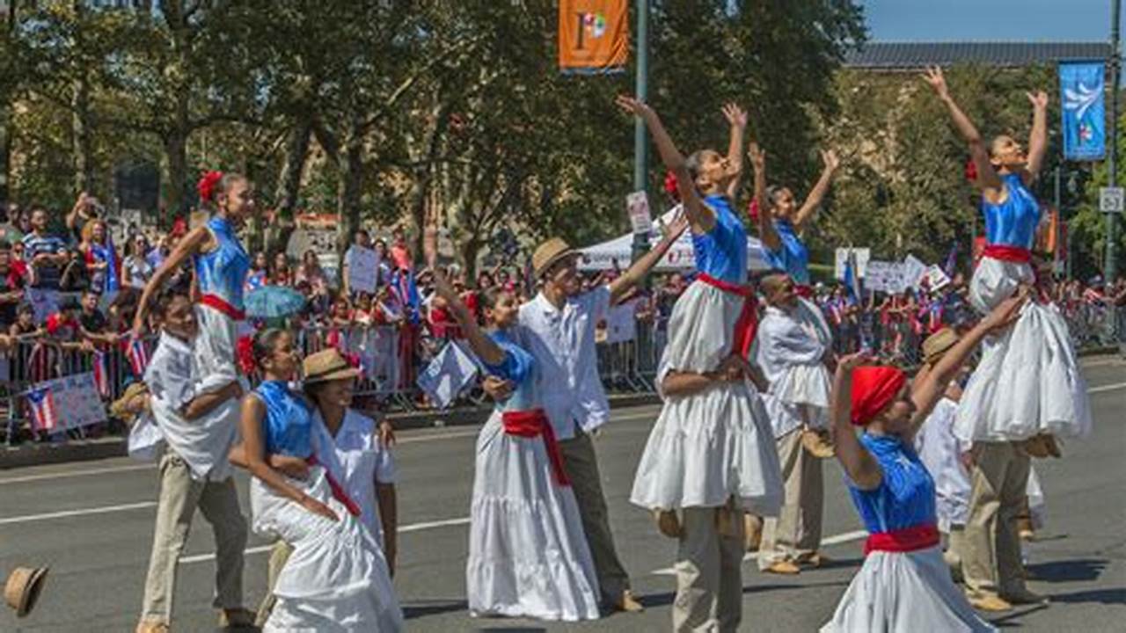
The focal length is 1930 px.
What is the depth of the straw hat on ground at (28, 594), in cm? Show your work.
Opposite edges: (24, 566), (24, 617)
Physical size: about 19.7 cm
Apparent size = 617 - 566 = 51 px
Depth = focal length * physical size / apparent size = 1930 * 19.7 / 51 = 745.5 cm
